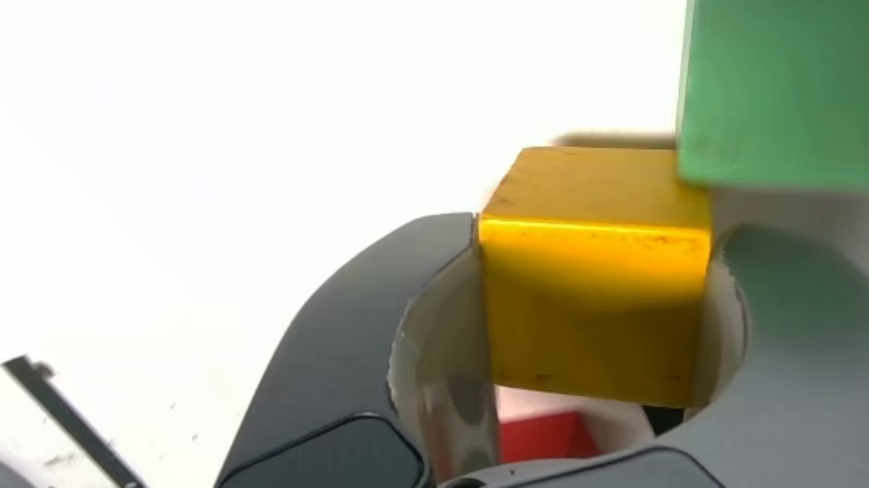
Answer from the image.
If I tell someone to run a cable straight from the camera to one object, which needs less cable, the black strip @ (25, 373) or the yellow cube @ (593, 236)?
the yellow cube

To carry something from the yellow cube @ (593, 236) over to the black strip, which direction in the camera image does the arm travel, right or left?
left

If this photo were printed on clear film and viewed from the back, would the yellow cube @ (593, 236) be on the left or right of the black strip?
left

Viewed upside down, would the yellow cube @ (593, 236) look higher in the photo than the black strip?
no

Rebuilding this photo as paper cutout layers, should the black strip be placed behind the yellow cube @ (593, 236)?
yes

